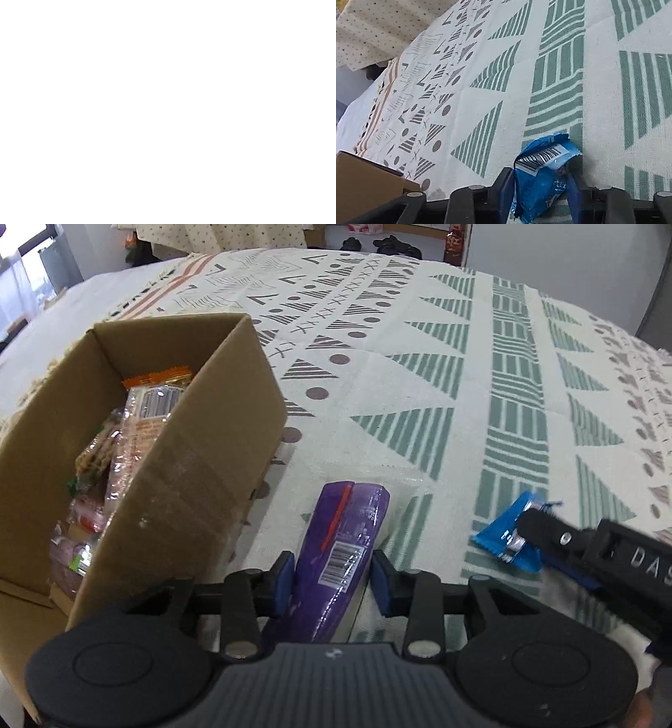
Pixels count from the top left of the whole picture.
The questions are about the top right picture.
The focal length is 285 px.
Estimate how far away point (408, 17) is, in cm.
83.0
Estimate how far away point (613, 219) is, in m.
0.076
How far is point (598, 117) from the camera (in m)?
0.171
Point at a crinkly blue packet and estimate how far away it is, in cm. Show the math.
Pixel: (542, 180)
Endpoints: (519, 154), (560, 195)
Size in the image = sqrt((560 - 519)^2 + (195 - 154)^2) = 58 px
Actual size: about 2.8 cm
Distance from the camera = focal length * actual size / size in the image = 285 * 2.8 / 58 = 13.8 cm
